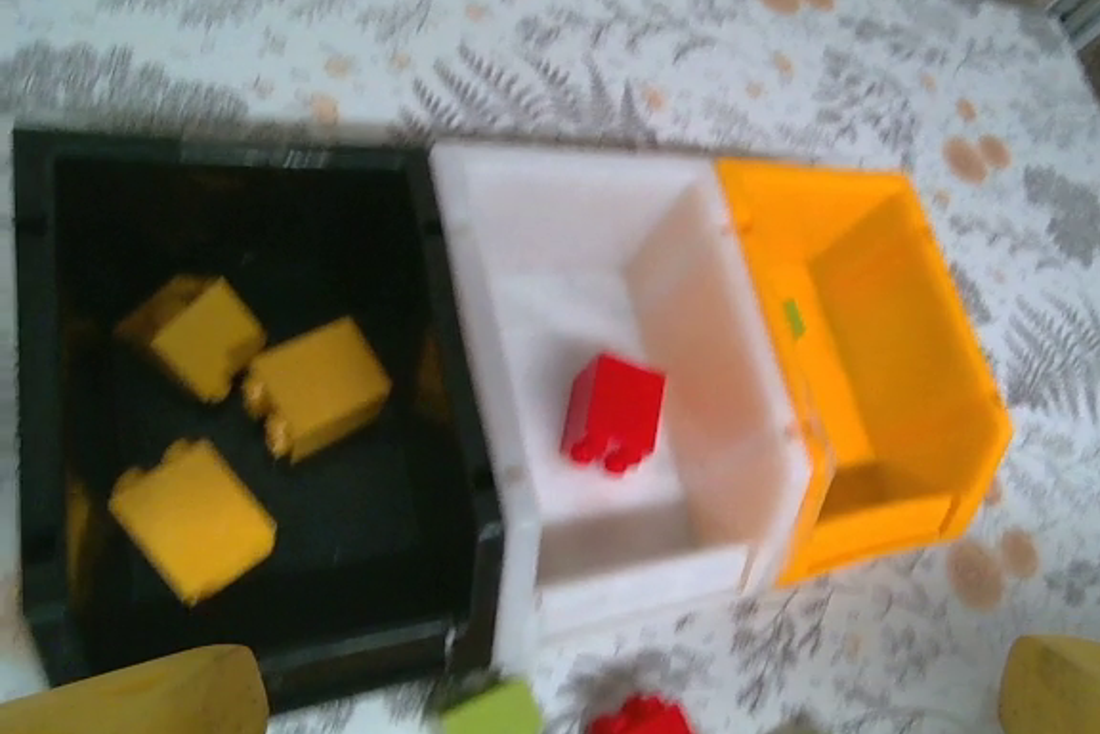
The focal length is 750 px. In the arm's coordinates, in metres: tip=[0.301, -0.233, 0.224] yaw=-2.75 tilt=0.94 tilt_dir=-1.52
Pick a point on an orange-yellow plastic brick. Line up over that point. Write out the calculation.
Orange-yellow plastic brick: pixel (193, 517)
Spot straight below the gripper: (391, 713)
Offset right in the image: about -0.073 m
Offset up in the image: about 0.057 m
Image right, in the arm's axes = (cos(yaw), sin(yaw)) = (cos(-2.75), sin(-2.75)) = (-0.924, -0.382)
Image up, in the arm's axes = (-sin(yaw), cos(yaw)) = (0.382, -0.924)
Move = offset right * image right + offset up * image up = -0.073 * (-0.924, -0.382) + 0.057 * (0.382, -0.924) = (0.089, -0.025) m
New position = tip + move = (0.301, -0.233) + (0.089, -0.025) = (0.390, -0.258) m
Length of the move = sqrt(0.089^2 + (-0.025)^2) = 0.092 m
Lined up to begin with (within 0.02 m)? 0.092 >= 0.02, so no
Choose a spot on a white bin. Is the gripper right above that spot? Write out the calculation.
White bin: pixel (587, 253)
Spot straight below the gripper: (391, 713)
Offset right in the image: about 0.064 m
Offset up in the image: about 0.199 m
Image right, in the arm's axes = (cos(yaw), sin(yaw)) = (cos(-2.75), sin(-2.75)) = (-0.924, -0.382)
Image up, in the arm's axes = (-sin(yaw), cos(yaw)) = (0.382, -0.924)
Move = offset right * image right + offset up * image up = 0.064 * (-0.924, -0.382) + 0.199 * (0.382, -0.924) = (0.017, -0.208) m
New position = tip + move = (0.301, -0.233) + (0.017, -0.208) = (0.318, -0.441) m
Length of the move = sqrt(0.017^2 + (-0.208)^2) = 0.209 m
Lined up (within 0.02 m)? 0.209 >= 0.02, so no
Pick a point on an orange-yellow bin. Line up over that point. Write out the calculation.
Orange-yellow bin: pixel (885, 367)
Spot straight below the gripper: (391, 713)
Offset right in the image: about 0.228 m
Offset up in the image: about 0.167 m
Image right, in the arm's axes = (cos(yaw), sin(yaw)) = (cos(-2.75), sin(-2.75)) = (-0.924, -0.382)
Image up, in the arm's axes = (-sin(yaw), cos(yaw)) = (0.382, -0.924)
Move = offset right * image right + offset up * image up = 0.228 * (-0.924, -0.382) + 0.167 * (0.382, -0.924) = (-0.147, -0.241) m
New position = tip + move = (0.301, -0.233) + (-0.147, -0.241) = (0.154, -0.474) m
Length of the move = sqrt((-0.147)^2 + (-0.241)^2) = 0.282 m
Lined up to begin with (within 0.02 m)? 0.282 >= 0.02, so no
